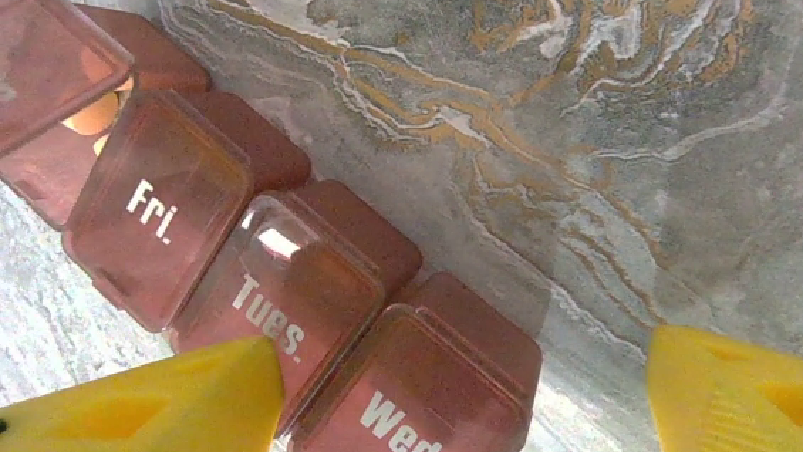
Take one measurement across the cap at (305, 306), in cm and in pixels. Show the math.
Real span ≈ 2.8 cm
Edge pixels: (227, 240), (351, 344)
Apparent span = √((351 − 227)² + (344 − 240)²) = 162 px
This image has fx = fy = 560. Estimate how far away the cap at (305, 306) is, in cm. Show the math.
Distance from the camera = focal length × real span / apparent span = 560 × 2.8 / 162 = 9.7 cm
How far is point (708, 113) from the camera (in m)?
0.092
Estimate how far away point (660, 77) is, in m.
0.093
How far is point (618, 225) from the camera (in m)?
0.098
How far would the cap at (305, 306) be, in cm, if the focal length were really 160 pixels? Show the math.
Distance from the camera = focal length × real span / apparent span = 160 × 2.8 / 162 = 2.8 cm
